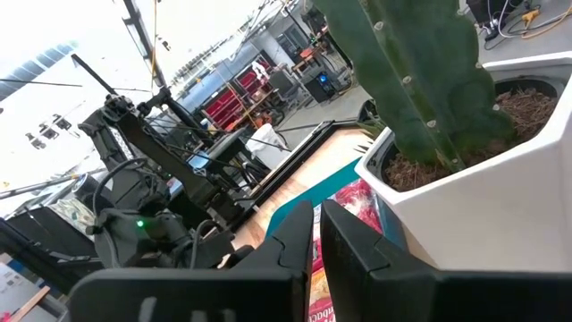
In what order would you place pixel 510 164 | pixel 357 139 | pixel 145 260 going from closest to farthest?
pixel 510 164, pixel 145 260, pixel 357 139

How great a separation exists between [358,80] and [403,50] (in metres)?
0.043

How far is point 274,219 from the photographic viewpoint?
1.530 feet

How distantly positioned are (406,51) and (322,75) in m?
4.371

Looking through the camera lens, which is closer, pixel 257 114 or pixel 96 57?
pixel 96 57

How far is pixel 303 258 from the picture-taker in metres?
0.062

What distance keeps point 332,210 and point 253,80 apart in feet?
13.831

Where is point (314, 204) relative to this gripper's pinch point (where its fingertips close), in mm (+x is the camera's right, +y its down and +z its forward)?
(26, 45, 334)

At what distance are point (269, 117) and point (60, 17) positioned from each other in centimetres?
256.7

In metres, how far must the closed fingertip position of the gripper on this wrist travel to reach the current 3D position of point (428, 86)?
0.099

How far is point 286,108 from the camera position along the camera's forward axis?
14.235 ft

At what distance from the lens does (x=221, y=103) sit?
399.2cm

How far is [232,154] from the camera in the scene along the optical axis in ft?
4.206

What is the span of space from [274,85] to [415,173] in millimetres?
4192

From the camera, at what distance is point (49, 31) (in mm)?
2880

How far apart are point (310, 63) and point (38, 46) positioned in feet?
10.395

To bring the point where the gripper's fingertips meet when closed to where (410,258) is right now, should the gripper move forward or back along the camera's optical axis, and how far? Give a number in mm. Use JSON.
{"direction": "back", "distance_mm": 46}

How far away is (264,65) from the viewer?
4126 millimetres

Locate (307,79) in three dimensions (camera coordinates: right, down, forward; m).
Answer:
(0.265, -1.241, 4.305)

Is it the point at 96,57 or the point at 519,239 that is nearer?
the point at 519,239

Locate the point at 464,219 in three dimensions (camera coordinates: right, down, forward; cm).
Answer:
(9.4, 3.1, 15.5)

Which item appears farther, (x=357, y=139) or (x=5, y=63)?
(x=5, y=63)

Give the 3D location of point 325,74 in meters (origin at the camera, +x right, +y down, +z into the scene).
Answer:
(0.532, -1.311, 4.316)

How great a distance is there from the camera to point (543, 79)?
17.8 centimetres

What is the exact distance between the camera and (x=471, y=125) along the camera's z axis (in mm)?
170

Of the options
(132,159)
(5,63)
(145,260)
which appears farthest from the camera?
(5,63)

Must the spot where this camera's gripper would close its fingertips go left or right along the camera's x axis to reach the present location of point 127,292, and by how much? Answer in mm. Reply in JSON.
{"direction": "left", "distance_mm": 30}
